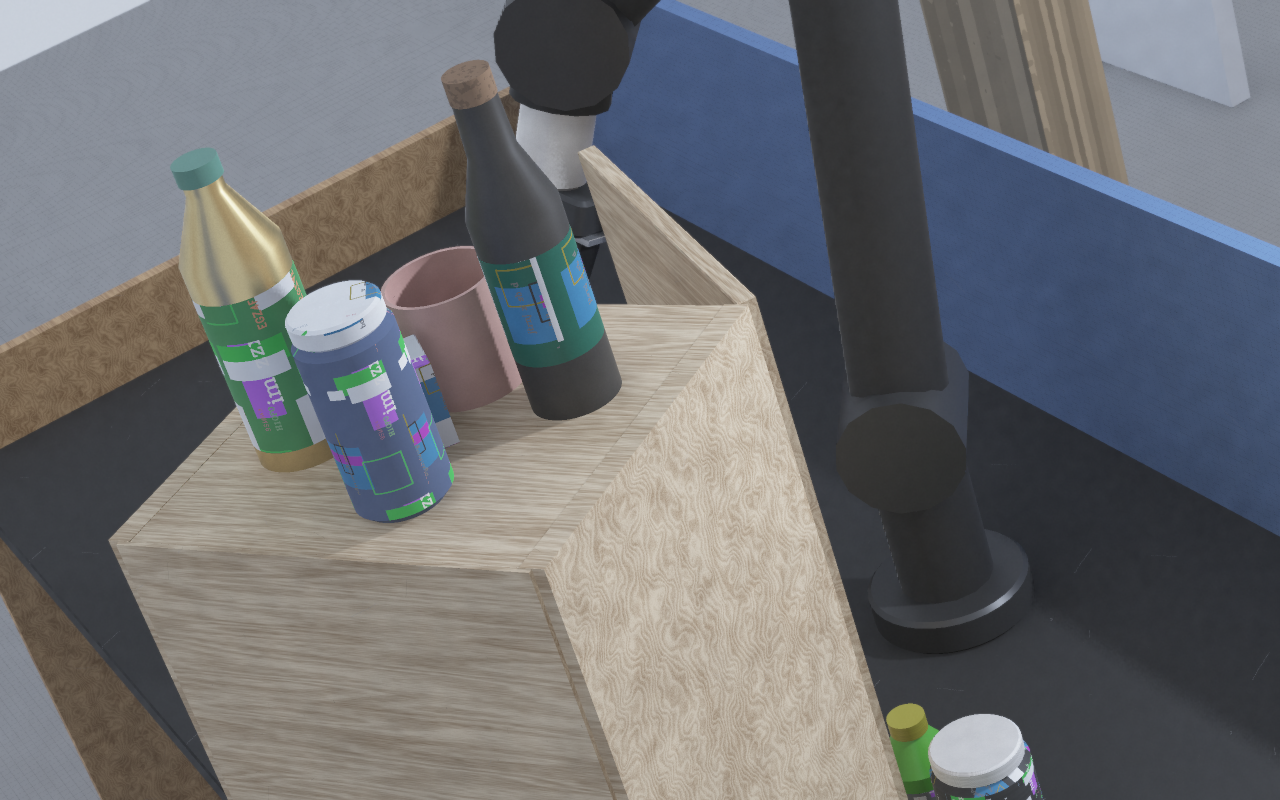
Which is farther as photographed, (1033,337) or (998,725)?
(1033,337)

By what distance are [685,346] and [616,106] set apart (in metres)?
1.521

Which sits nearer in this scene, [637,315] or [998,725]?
[637,315]

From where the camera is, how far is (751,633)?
1831 mm

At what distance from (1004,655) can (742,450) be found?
0.664 meters

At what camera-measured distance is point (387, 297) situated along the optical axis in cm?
180.5

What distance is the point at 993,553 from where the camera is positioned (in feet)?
8.111

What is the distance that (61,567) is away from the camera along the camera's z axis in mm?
2991

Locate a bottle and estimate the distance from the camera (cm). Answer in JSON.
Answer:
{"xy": [247, 311], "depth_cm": 174.0}

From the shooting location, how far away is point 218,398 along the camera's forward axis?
126.71 inches

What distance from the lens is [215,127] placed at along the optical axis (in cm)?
568.2

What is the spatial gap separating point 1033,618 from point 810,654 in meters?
0.579

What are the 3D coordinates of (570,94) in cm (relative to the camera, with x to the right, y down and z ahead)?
(-5.6, -24.4, 224.5)

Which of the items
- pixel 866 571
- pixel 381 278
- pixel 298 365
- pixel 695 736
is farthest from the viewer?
pixel 381 278

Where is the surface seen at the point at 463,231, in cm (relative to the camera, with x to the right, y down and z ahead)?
(-21.4, -20.4, 340.8)

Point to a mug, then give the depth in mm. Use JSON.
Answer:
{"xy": [454, 326], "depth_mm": 1773}

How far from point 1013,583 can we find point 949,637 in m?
0.074

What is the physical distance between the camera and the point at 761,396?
1835 mm

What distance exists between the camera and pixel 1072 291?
2.543 metres
